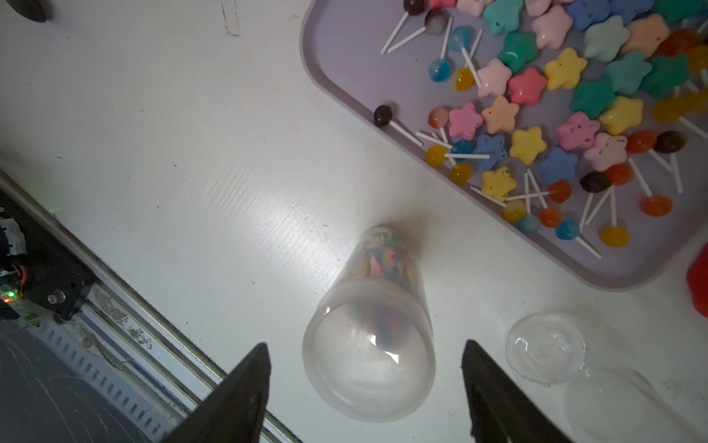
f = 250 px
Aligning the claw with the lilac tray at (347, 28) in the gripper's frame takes 0.011 meters to the left and 0.122 meters up.
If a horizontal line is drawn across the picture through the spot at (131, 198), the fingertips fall below it.
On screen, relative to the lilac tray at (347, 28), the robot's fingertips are lower.
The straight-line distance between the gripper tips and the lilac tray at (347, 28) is 0.203 meters.
